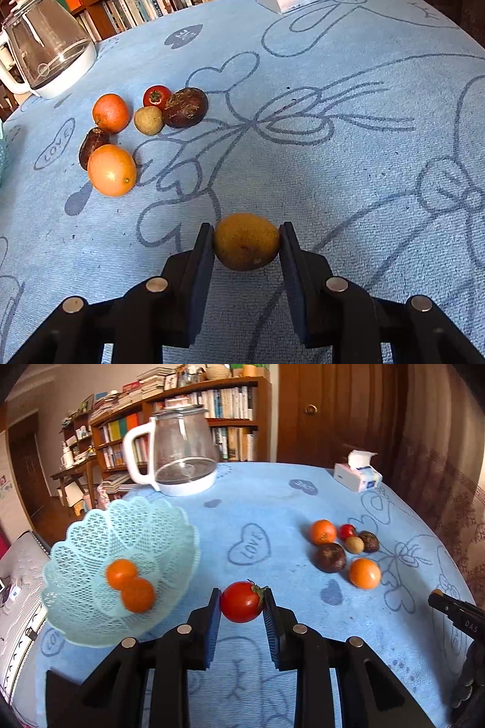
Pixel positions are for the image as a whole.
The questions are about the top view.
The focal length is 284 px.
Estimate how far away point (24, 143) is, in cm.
32.9
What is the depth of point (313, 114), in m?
0.199
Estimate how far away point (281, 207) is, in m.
0.157
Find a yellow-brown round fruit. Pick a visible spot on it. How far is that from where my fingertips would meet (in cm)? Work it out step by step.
Where the fingertips would meet: pixel (249, 236), depth ≈ 12.9 cm
Yellow-brown round fruit: pixel (245, 242), depth ≈ 10.8 cm
Ahead = object depth − fingertip depth = 10.8 − 12.9 = -2.1 cm
Right of the fingertips ≈ -0.2 cm
Down from the fingertips ≈ -0.3 cm
Total distance = √(ahead² + right² + down²) = √((-2.1)² + (-0.2)² + (-0.3)²) = 2.1 cm
